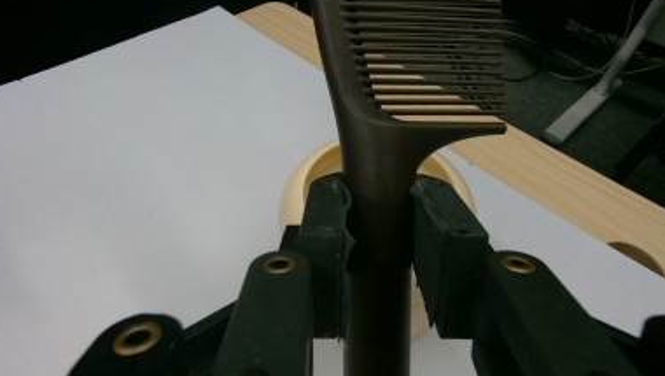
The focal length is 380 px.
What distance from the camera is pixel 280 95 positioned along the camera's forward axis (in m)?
0.395

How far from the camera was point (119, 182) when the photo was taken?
1.061ft

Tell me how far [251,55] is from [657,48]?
1.711m

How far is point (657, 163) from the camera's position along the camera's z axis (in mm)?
1231

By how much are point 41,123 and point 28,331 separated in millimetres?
213

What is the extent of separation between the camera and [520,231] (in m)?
0.288

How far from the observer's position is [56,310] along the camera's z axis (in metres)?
0.256

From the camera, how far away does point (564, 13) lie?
4.333 feet

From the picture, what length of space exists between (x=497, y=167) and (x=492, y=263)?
314 mm

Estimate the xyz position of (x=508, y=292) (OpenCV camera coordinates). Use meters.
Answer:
(0.029, 0.017, 0.061)

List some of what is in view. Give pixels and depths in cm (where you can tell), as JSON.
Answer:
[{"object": "pot", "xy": [303, 188]}, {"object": "comb", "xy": [413, 53], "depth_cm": 9.2}]

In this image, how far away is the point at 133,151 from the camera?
345 millimetres

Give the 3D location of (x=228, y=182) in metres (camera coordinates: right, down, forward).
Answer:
(-0.087, -0.005, 0.323)

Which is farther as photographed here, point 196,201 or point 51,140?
point 51,140

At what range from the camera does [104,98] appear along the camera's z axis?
0.391 metres

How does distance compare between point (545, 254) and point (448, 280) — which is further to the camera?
point (545, 254)

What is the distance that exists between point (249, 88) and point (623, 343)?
39.1 centimetres

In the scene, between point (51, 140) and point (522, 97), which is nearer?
point (51, 140)
